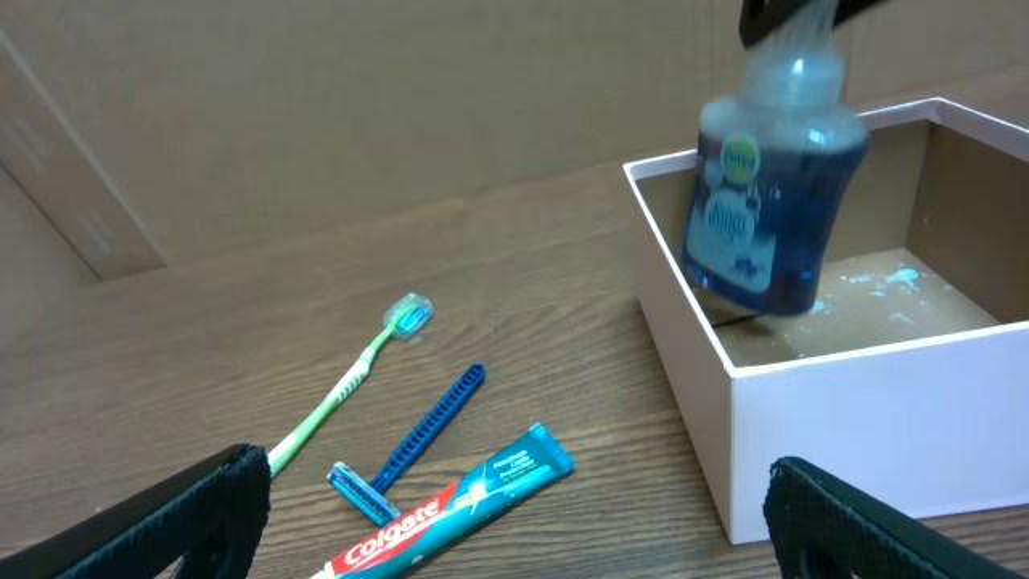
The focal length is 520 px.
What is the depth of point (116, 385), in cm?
44.1
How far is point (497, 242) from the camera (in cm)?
49.3
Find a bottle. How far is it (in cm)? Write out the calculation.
Location: (783, 137)
Opposite edges: (700, 123), (850, 174)
Size in pixels = sqrt((850 - 700)**2 + (174 - 123)**2) = 158 px
True size ~ 6.9 cm
Depth = focal length * true size / size in pixels = 520 * 6.9 / 158 = 22.7 cm
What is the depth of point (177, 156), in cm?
54.8
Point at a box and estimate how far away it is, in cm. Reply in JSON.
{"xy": [873, 385], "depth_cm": 17.1}
